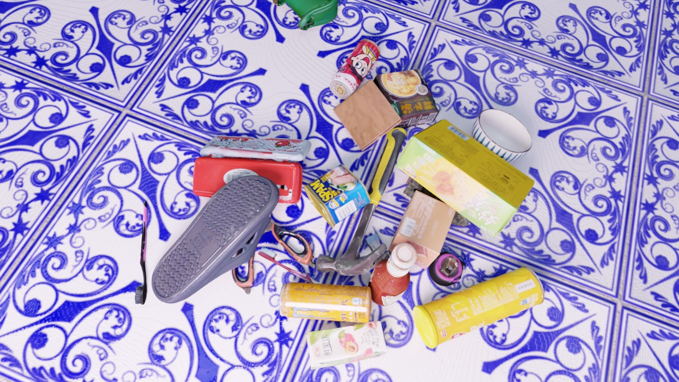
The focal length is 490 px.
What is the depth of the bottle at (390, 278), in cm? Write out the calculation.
Edges: (401, 243), (381, 305)
True size parallel to the image plane ~ 10.2 cm
Size in pixels = sqrt((401 - 381)**2 + (305 - 243)**2) = 65 px
Depth = focal length * true size / size in pixels = 490 * 10.2 / 65 = 76.9 cm
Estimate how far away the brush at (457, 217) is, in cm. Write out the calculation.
Edges: (406, 182), (467, 225)
True size parallel to the image plane ~ 13.9 cm
Size in pixels = sqrt((467 - 406)**2 + (225 - 182)**2) = 75 px
Depth = focal length * true size / size in pixels = 490 * 13.9 / 75 = 90.8 cm
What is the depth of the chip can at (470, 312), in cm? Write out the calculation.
Edges: (417, 330), (539, 281)
True size parallel to the image plane ~ 22.2 cm
Size in pixels = sqrt((539 - 417)**2 + (330 - 281)**2) = 131 px
Depth = focal length * true size / size in pixels = 490 * 22.2 / 131 = 83.0 cm
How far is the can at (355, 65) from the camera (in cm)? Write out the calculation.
Edges: (374, 43), (335, 96)
True size parallel to the image plane ~ 13.8 cm
Size in pixels = sqrt((374 - 335)**2 + (96 - 43)**2) = 66 px
Depth = focal length * true size / size in pixels = 490 * 13.8 / 66 = 102.5 cm
